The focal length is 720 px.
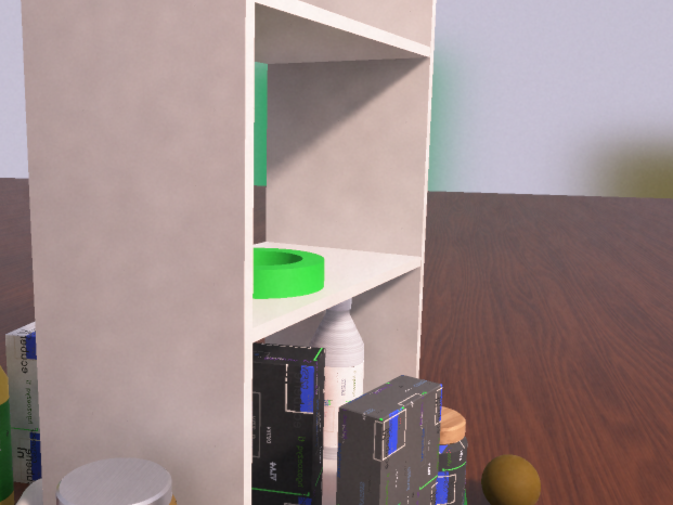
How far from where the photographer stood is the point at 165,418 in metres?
0.52

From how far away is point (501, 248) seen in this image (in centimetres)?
246.7

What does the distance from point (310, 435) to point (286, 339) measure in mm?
284

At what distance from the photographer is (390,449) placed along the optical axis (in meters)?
0.51

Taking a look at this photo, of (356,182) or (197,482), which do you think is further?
(356,182)

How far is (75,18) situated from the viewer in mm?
509

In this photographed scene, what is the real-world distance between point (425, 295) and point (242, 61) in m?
1.30

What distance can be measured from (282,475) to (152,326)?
0.667ft

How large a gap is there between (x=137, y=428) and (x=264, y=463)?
0.14 meters

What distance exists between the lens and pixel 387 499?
516mm

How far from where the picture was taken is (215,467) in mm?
509

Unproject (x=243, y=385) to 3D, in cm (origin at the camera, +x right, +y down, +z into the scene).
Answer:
(-6.4, 9.1, 48.8)

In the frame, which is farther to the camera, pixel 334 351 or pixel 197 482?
pixel 334 351

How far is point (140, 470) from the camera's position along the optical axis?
0.49 meters

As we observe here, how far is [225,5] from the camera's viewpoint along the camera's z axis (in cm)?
45.4

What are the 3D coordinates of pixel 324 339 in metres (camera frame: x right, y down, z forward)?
(-0.013, 0.096, 0.791)

